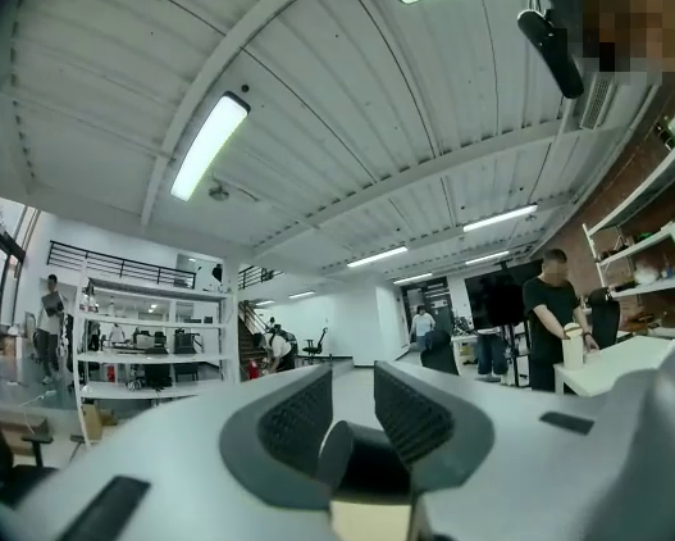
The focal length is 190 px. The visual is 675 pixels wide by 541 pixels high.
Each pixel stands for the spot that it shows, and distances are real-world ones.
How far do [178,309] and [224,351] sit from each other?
5.540 metres

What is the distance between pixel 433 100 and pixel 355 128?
2.359ft

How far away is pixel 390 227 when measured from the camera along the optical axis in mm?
3360

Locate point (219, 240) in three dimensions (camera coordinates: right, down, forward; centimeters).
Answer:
(-205.5, -51.5, 312.0)

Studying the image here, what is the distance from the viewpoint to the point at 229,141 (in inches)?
57.67

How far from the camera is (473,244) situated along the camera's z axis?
4.352 metres

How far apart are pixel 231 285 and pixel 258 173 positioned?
1.980 meters

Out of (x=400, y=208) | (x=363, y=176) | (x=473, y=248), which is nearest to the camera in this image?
(x=363, y=176)

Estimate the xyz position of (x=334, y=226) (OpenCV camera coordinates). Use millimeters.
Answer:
(-48, -733, 3160)

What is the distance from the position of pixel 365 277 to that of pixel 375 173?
11.323ft

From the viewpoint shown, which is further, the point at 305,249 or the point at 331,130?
the point at 305,249

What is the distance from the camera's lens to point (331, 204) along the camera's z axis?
2.581 m

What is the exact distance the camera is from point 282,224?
2967mm

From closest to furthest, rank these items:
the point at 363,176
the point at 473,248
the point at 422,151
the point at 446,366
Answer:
the point at 446,366, the point at 422,151, the point at 363,176, the point at 473,248

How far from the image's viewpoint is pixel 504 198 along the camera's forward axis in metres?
2.439

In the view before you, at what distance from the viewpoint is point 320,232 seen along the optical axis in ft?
10.511

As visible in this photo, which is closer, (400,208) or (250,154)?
(250,154)

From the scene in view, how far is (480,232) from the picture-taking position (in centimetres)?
371.1

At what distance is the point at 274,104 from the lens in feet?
3.940

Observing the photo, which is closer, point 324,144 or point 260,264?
point 324,144

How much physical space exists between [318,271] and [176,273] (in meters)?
6.211

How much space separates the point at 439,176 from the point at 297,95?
1592mm

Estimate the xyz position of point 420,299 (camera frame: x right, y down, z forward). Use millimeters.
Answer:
(2181, 770, 4779)
